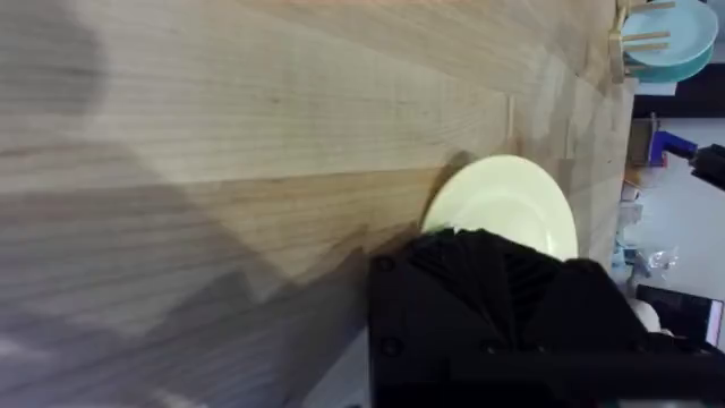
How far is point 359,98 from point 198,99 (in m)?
0.065

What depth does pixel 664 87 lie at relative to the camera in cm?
222.9

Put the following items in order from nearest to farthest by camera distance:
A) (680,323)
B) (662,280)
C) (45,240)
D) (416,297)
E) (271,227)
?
1. (45,240)
2. (271,227)
3. (416,297)
4. (680,323)
5. (662,280)

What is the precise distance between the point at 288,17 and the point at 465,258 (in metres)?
0.110

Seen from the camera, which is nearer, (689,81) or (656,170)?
(689,81)

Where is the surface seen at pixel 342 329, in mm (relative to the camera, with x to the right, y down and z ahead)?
(-6, 47, 160)

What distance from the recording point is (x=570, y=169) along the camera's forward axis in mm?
483

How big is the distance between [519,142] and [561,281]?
0.183 metres

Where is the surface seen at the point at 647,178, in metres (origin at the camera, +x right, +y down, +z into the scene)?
(1.723, -0.178, 2.464)

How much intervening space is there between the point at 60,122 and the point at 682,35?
76.5 cm

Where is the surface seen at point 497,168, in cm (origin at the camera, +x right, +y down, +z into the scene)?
(6.8, -2.0, 20.2)

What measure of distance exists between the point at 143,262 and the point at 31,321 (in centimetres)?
2.2

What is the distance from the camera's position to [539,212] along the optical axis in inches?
8.39

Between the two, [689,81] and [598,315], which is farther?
[689,81]

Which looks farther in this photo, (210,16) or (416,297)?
(416,297)

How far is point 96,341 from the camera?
0.289 feet

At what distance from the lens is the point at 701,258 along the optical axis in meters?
2.340

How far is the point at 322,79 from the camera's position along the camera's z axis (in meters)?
0.133

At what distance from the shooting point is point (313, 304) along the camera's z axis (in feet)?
0.471

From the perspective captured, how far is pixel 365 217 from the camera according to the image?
0.532 ft

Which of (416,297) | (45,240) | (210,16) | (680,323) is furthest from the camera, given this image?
(680,323)

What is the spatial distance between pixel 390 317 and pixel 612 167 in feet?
2.910

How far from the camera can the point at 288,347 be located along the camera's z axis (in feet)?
0.447
